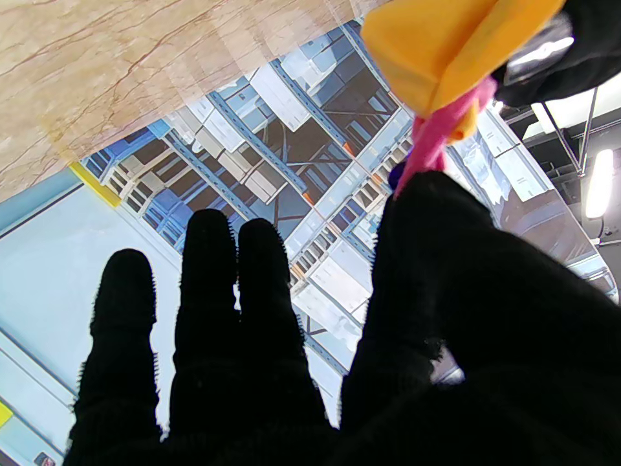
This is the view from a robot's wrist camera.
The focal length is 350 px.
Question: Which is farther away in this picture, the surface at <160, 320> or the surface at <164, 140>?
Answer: The surface at <164, 140>.

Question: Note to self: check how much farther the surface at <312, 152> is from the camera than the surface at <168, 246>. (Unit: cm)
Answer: 17.7 cm.

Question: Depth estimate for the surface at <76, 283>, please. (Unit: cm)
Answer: 34.4 cm.

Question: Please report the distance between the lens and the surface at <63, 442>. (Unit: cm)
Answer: 30.3 cm.

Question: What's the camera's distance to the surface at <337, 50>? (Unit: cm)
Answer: 70.9 cm.

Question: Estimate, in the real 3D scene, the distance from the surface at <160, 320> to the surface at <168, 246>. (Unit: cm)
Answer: 8.7 cm.

